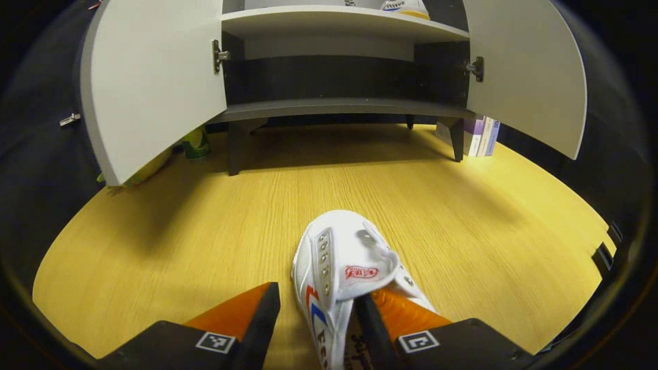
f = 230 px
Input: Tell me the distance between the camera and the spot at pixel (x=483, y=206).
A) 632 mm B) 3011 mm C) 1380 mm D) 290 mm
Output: D
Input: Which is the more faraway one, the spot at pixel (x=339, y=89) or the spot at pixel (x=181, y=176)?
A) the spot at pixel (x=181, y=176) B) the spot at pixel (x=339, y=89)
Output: B
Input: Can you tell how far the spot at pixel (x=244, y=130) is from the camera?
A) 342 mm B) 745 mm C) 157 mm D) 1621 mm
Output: A
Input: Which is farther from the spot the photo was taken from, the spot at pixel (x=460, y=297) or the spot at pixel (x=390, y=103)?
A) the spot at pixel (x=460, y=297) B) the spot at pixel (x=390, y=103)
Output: B
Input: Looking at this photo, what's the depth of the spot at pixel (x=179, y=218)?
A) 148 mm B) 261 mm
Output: B
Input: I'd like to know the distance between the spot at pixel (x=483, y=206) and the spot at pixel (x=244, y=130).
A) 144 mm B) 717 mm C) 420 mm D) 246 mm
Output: C
